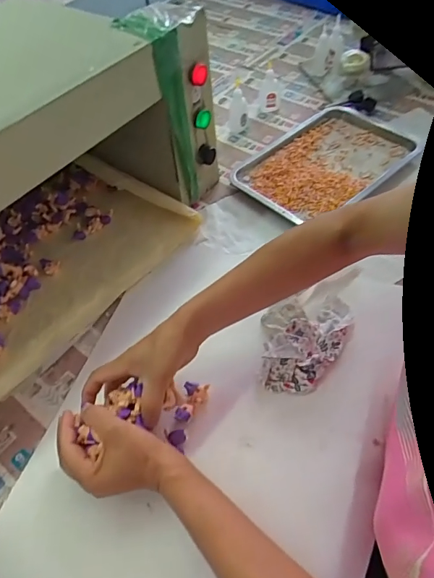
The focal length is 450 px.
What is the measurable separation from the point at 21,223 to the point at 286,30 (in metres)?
0.820

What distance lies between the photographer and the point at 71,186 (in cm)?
78.3

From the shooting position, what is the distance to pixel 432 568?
0.821ft

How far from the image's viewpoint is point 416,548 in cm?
26.9

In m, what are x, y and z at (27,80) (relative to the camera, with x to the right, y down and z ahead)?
(-0.262, -0.289, 0.621)

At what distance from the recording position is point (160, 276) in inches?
26.40

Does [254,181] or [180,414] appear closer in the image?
[180,414]

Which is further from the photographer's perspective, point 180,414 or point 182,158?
point 182,158

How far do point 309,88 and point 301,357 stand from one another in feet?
2.156

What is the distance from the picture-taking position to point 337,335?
0.576 m

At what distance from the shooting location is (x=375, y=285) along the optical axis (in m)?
0.633

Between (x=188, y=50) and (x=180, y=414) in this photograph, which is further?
(x=188, y=50)

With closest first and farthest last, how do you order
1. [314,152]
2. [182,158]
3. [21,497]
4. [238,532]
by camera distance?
[238,532] < [21,497] < [182,158] < [314,152]

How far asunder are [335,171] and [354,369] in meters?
0.377

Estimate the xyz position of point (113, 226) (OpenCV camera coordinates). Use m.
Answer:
(-0.168, -0.102, 0.730)

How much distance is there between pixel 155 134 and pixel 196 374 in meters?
0.325

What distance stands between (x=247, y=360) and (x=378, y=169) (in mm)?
434

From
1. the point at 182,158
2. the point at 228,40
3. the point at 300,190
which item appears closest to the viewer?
the point at 182,158

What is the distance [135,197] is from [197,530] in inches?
20.24

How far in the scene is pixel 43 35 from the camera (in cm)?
54.3

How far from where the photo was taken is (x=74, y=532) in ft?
1.532

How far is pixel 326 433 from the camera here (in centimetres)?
51.7

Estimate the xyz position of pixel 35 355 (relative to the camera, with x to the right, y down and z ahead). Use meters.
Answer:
(-0.243, 0.089, 0.600)
